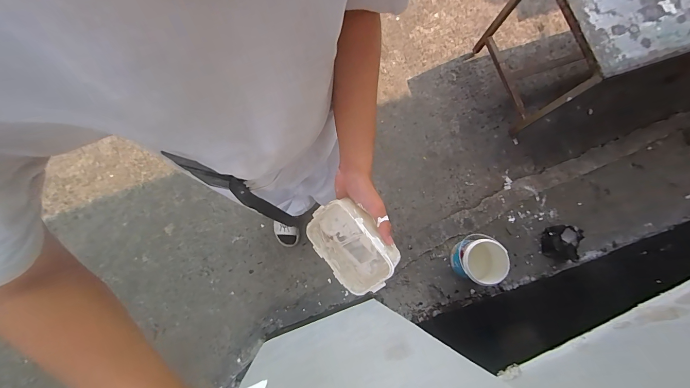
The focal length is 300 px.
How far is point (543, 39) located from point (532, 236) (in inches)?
42.72

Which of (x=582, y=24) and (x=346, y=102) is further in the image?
(x=582, y=24)

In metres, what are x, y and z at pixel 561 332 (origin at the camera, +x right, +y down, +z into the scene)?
(0.862, 0.552, 1.206)

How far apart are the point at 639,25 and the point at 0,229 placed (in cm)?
166.7

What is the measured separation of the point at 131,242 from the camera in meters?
1.481

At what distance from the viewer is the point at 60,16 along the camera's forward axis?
158mm

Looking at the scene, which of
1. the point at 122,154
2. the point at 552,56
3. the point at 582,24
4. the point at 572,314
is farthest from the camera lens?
the point at 552,56

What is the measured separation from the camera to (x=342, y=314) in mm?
1263

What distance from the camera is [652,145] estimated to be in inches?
61.58

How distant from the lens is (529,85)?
157.4cm

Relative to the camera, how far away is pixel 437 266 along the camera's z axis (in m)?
1.436

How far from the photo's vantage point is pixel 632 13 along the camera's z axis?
1.045 metres

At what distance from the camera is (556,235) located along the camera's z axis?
1383 millimetres

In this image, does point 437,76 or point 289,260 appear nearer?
point 289,260

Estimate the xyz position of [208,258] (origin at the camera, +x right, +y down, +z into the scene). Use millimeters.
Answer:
(-657, 308, 1455)

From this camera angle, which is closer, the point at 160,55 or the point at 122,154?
the point at 160,55

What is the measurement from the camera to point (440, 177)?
1.523 m

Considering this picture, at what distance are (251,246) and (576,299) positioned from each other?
1.436m

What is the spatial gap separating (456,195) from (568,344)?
0.778m

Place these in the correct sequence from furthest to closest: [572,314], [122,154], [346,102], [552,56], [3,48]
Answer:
[552,56], [122,154], [572,314], [346,102], [3,48]

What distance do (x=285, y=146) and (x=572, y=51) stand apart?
73.48 inches

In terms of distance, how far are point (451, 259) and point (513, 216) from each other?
37.7 centimetres

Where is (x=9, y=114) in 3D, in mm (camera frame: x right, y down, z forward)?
(-208, -49, 188)
